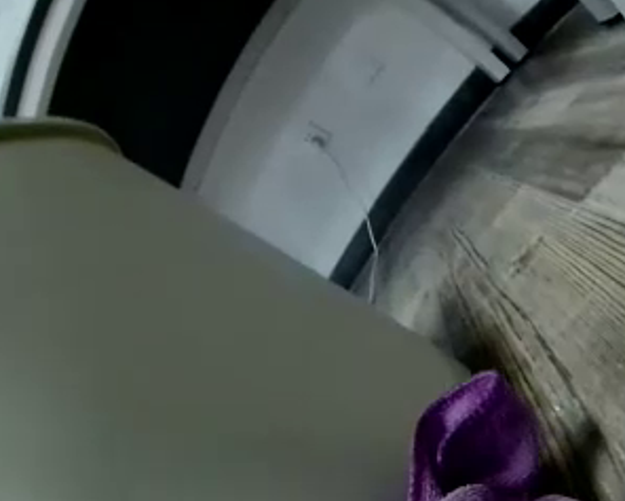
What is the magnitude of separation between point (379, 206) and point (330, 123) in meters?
0.324

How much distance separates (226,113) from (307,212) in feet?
1.443

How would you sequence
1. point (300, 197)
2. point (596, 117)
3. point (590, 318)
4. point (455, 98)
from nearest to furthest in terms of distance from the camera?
1. point (590, 318)
2. point (596, 117)
3. point (455, 98)
4. point (300, 197)

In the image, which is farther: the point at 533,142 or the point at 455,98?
the point at 455,98

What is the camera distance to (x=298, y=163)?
3.972ft

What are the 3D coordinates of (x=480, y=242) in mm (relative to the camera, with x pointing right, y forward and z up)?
(207, 382, 21)

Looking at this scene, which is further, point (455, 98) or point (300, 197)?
point (300, 197)

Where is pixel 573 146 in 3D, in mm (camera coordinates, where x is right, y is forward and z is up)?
(273, 298, 143)

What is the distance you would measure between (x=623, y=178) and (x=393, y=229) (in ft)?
2.958

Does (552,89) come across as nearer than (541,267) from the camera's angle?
No

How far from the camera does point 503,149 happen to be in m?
0.525

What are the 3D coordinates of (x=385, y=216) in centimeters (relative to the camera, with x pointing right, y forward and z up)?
(25.5, 119.6, 12.9)

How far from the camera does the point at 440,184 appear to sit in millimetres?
823

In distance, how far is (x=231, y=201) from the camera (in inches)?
50.90

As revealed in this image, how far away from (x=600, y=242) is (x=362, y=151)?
1035mm

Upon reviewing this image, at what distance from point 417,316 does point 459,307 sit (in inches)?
4.55

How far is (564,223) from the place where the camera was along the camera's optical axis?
23.3 cm

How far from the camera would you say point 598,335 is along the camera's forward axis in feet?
0.436

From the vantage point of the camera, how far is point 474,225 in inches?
17.27

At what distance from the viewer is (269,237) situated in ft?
4.303

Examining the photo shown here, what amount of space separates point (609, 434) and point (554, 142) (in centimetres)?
38.7

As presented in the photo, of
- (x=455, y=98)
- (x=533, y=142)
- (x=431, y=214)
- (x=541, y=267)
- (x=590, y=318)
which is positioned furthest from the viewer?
(x=455, y=98)

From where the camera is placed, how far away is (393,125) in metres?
1.113
